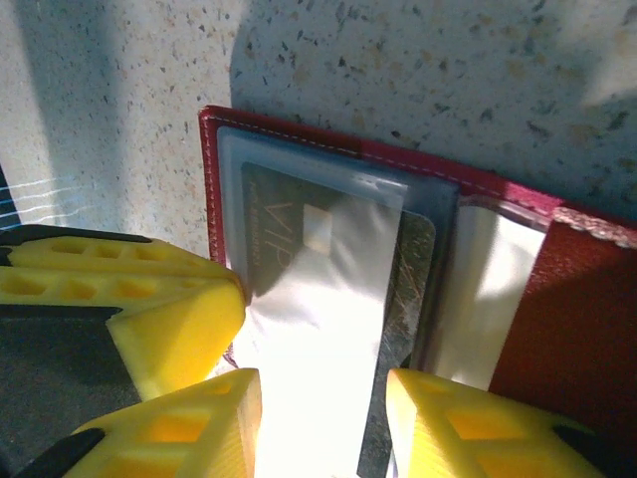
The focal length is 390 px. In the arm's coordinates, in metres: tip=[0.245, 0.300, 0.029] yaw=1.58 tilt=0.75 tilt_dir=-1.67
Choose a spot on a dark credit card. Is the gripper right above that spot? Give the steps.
Dark credit card: pixel (279, 214)
Spot straight below the gripper: (359, 361)
Error right in the picture ~ -0.023 m
Error up in the picture ~ 0.037 m
Picture right, in the arm's axes = (cos(yaw), sin(yaw)) = (cos(1.58), sin(1.58)) = (-0.009, 1.000)
Picture up, in the arm's axes = (-sin(yaw), cos(yaw)) = (-1.000, -0.009)
Move = error right * picture right + error up * picture up = -0.023 * (-0.009, 1.000) + 0.037 * (-1.000, -0.009) = (-0.037, -0.023) m
New position = tip + move = (0.245, 0.300) + (-0.037, -0.023) = (0.208, 0.277) m
Length of the move = sqrt((-0.037)**2 + (-0.023)**2) = 0.044 m
Lined up (within 0.02 m)? 0.044 >= 0.02, so no
